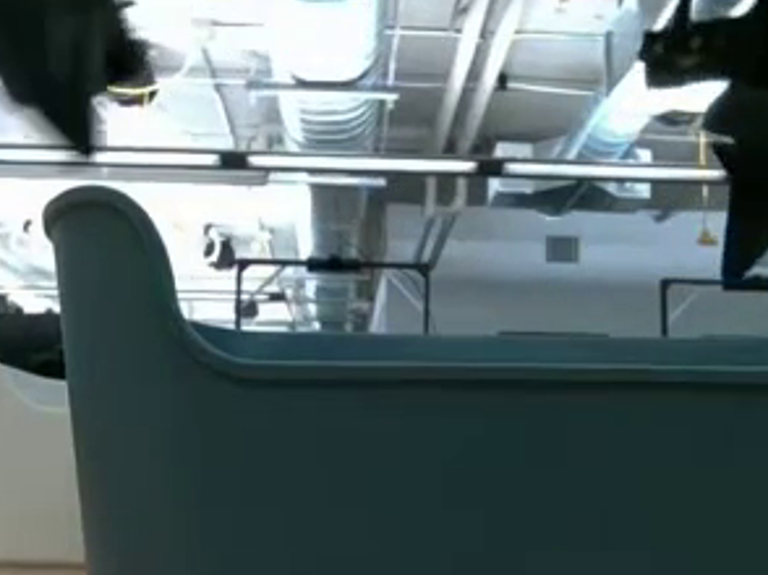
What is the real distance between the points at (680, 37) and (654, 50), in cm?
1.4
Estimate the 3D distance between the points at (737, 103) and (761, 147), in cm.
2.2
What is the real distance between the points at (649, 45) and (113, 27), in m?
0.267
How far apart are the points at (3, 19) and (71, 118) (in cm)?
4.4
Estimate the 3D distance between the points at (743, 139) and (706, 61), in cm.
7.7
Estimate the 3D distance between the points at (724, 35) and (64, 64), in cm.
33.2
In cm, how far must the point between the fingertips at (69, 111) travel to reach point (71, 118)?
2.0
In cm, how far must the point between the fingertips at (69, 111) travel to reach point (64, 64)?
2.1
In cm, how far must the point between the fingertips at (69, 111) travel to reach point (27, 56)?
2.3
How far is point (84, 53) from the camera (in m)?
0.289
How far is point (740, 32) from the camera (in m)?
0.427
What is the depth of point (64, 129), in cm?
27.9
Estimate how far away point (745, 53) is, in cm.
42.4
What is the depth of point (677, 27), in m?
0.424
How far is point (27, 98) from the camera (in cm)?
28.2
